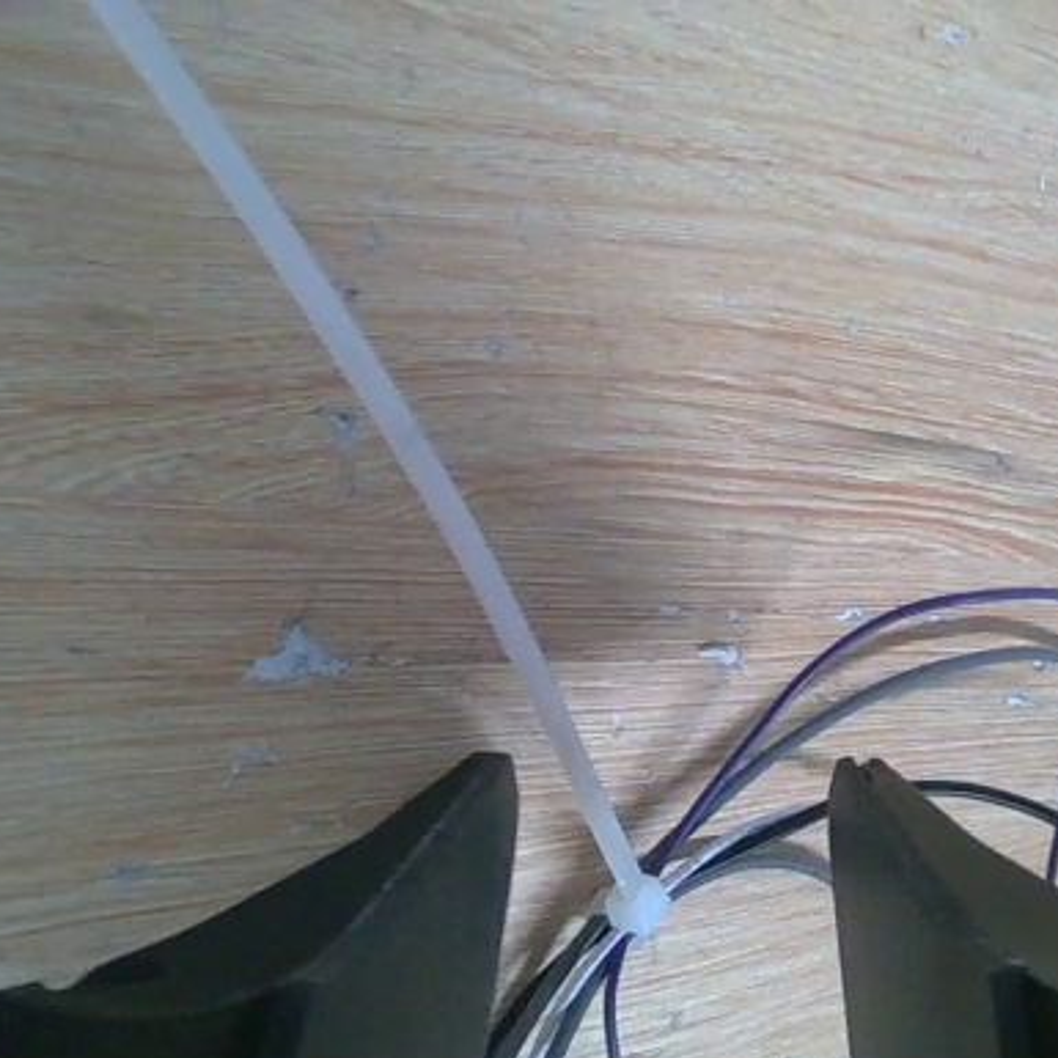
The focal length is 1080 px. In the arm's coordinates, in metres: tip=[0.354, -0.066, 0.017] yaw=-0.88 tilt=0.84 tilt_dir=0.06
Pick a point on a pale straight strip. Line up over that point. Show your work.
Pale straight strip: at (369, 377)
Where the gripper would land: (566, 764)
Offset right in the picture ≈ -0.028 m
Offset up in the picture ≈ 0.056 m
Picture right, in the arm's axes = (cos(yaw), sin(yaw)) = (cos(-0.88), sin(-0.88)) = (0.637, -0.771)
Picture up, in the arm's axes = (-sin(yaw), cos(yaw)) = (0.771, 0.637)
Move = offset right * picture right + offset up * picture up = -0.028 * (0.637, -0.771) + 0.056 * (0.771, 0.637) = (0.025, 0.057) m
New position = tip + move = (0.354, -0.066) + (0.025, 0.057) = (0.379, -0.009) m
Length of the move = sqrt(0.025^2 + 0.057^2) = 0.062 m
Already lined up (within 0.02 m)? 0.062 >= 0.02, so no
